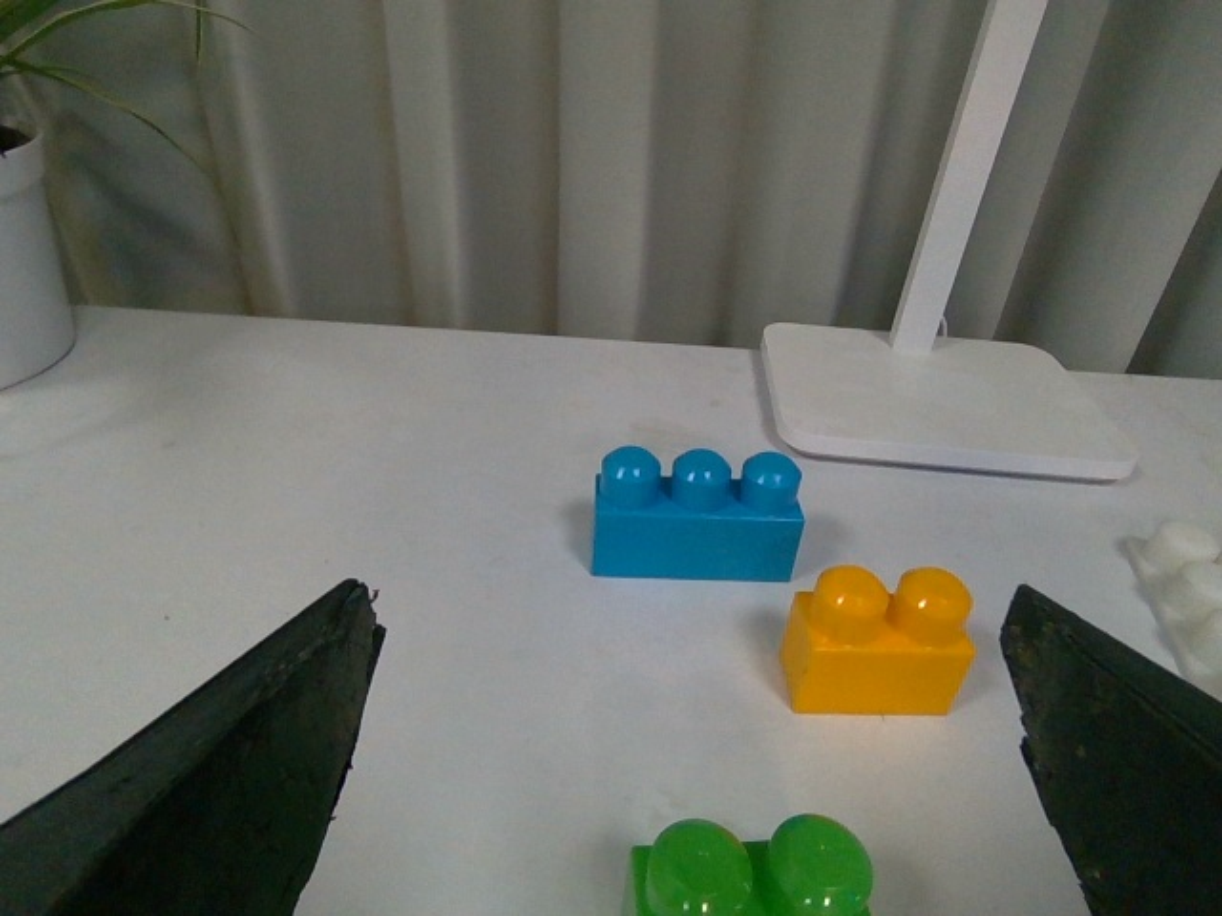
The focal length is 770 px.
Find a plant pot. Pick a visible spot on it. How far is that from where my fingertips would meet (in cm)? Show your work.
Where the fingertips would meet: pixel (687, 607), depth ≈ 10.2 cm
Plant pot: pixel (31, 249), depth ≈ 46.7 cm
Ahead = object depth − fingertip depth = 46.7 − 10.2 = 36.5 cm
Right of the fingertips ≈ -36.8 cm
Down from the fingertips ≈ -15.5 cm
Total distance = √(ahead² + right² + down²) = √(36.5² + (-36.8)² + (-15.5)²) = 54.1 cm
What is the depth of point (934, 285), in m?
0.525
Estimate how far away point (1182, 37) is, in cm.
50.2
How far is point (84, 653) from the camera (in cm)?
31.3
